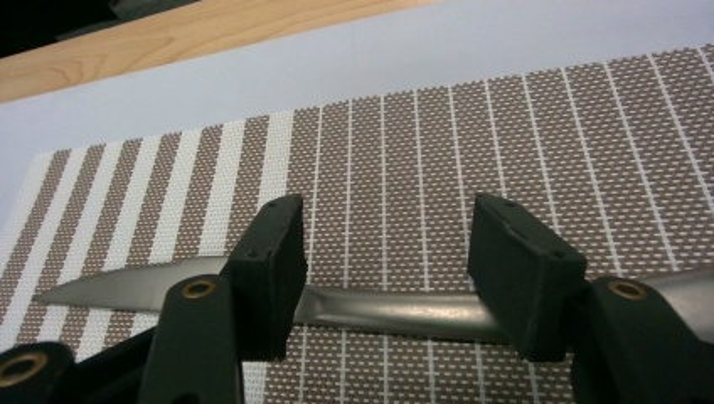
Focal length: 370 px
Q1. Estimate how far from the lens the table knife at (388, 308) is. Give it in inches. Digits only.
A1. 4.1

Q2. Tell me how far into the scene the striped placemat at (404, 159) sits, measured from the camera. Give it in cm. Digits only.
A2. 13.1

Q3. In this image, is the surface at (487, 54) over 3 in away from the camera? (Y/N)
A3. Y

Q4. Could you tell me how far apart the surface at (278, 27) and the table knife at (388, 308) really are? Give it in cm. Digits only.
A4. 17.4

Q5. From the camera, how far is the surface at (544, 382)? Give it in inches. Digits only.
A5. 3.6

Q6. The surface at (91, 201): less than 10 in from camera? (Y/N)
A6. Y

